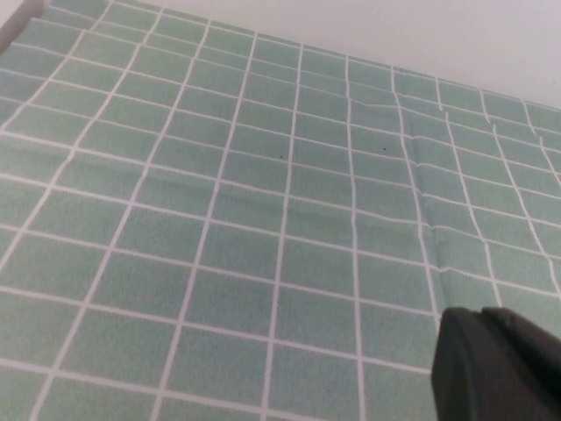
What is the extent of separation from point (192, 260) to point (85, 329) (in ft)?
0.23

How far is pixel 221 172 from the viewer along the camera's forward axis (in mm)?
376

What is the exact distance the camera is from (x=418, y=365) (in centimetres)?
29.0

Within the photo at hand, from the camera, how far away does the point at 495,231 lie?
0.39 meters

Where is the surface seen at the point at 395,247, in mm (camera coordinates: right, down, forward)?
(75, 21, 352)

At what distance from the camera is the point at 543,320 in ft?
1.10

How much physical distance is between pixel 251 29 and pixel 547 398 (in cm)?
51.2

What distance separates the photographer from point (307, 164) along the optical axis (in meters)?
0.40

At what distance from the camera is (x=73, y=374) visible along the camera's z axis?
0.25m

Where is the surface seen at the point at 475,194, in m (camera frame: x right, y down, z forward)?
(0.150, -0.017, 0.417)

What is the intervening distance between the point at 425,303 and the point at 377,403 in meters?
0.08

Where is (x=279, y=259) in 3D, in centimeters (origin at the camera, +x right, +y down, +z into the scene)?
(-0.2, 2.7, 32.8)

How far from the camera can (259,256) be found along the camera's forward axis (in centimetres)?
32.7

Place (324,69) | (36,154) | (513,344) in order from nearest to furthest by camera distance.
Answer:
(513,344), (36,154), (324,69)

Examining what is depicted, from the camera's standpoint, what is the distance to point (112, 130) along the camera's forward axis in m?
0.39

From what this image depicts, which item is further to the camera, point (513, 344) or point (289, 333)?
point (289, 333)

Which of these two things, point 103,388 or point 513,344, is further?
point 103,388

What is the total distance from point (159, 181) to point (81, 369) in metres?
0.14

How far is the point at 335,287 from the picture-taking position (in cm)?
31.9

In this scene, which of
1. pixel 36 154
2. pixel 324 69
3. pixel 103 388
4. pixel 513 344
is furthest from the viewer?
pixel 324 69

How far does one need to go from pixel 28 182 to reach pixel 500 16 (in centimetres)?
44.1

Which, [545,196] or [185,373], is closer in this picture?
[185,373]

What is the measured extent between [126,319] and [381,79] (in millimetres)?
354
